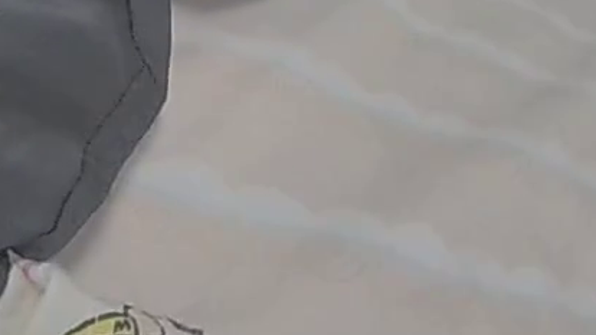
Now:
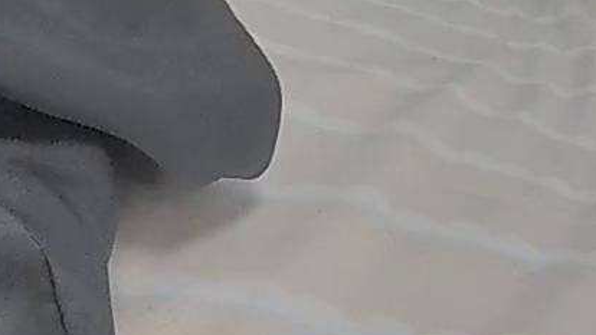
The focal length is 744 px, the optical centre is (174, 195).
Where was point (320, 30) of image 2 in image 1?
out of view
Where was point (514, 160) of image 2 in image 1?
out of view
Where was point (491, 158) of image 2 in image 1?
out of view
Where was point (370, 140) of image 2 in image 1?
out of view
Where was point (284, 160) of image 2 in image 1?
out of view
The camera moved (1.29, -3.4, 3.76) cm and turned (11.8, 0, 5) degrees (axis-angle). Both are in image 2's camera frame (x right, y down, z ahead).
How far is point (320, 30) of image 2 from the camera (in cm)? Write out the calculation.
Same point in image 1: out of view, so can't triangulate
Depth by eye ≈ 49.4 cm
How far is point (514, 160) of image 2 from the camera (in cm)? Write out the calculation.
Same point in image 1: out of view, so can't triangulate
Depth by eye ≈ 42.0 cm
